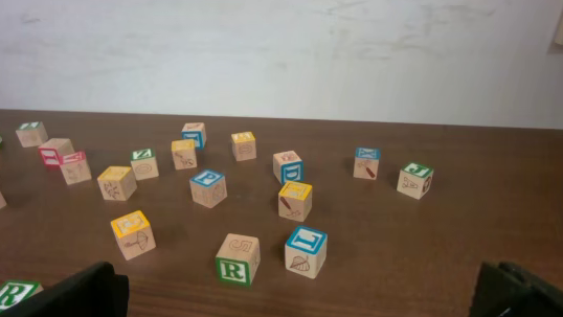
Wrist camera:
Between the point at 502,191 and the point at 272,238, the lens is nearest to the point at 272,238.
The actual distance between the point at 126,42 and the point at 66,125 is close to 7.5 in.
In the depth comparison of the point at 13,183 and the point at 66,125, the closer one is the point at 13,183.
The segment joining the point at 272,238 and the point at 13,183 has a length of 14.6 in.
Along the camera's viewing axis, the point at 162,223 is 14.9 in out.
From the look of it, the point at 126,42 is 23.7 in from the camera.
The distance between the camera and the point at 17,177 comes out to 18.5 in.
